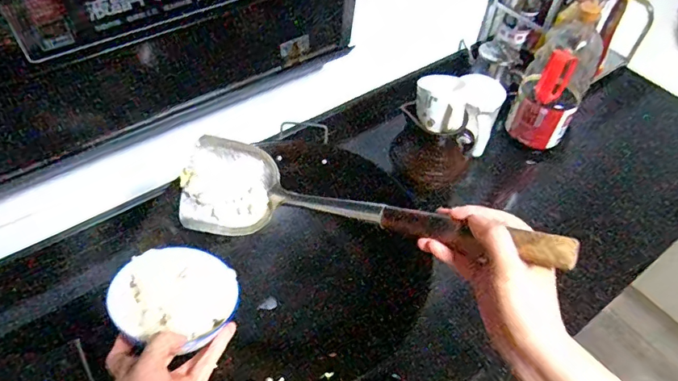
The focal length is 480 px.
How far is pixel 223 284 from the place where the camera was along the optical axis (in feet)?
1.643

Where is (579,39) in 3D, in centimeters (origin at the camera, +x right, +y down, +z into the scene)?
(43.1, -26.9, 86.1)

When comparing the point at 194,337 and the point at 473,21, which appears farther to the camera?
the point at 473,21

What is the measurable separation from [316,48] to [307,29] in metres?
0.037

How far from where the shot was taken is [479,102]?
0.916 metres

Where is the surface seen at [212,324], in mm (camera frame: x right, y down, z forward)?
(-126, 133, 480)

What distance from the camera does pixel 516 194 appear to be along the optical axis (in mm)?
1050

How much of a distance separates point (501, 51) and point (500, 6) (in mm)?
119

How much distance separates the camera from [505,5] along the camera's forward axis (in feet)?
3.400

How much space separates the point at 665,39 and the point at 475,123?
0.759 meters

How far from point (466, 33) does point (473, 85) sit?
0.272m

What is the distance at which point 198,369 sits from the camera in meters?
0.439

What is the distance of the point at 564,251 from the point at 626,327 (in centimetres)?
151.7

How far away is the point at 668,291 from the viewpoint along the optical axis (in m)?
1.412

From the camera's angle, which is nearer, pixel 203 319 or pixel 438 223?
pixel 438 223

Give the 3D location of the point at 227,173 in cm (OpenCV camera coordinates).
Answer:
(-12.2, -1.9, 52.4)

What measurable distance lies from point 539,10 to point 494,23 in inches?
4.34

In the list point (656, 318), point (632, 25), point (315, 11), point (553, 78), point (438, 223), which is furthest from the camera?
point (656, 318)

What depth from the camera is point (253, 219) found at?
529mm

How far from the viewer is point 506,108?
3.161 feet

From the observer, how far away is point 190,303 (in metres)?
0.480

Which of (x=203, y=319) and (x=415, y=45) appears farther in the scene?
(x=415, y=45)

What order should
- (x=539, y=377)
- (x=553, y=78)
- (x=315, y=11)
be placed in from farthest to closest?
1. (x=553, y=78)
2. (x=315, y=11)
3. (x=539, y=377)
